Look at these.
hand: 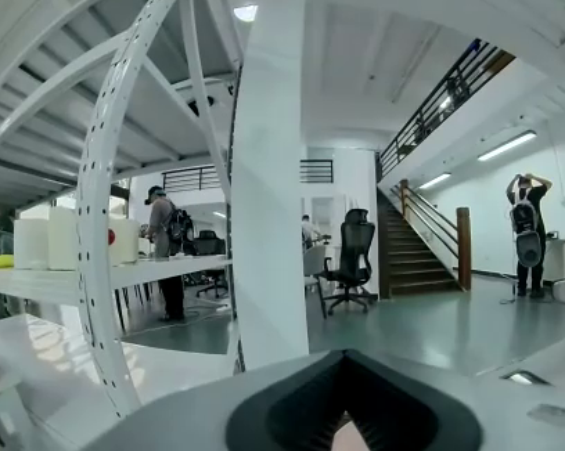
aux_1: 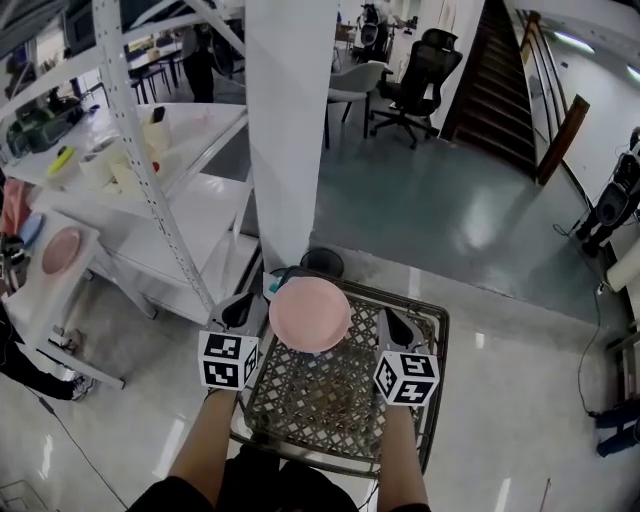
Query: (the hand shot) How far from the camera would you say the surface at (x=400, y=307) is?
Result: 1.99 metres
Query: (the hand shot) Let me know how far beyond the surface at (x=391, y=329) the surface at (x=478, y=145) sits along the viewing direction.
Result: 1.13 metres
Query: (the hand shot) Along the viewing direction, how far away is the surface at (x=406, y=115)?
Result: 5.18 metres
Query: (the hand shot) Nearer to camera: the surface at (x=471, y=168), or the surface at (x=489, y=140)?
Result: the surface at (x=489, y=140)
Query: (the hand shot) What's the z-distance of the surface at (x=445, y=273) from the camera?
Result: 2.66 metres
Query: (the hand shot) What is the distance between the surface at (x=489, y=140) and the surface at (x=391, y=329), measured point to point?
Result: 3.68 metres
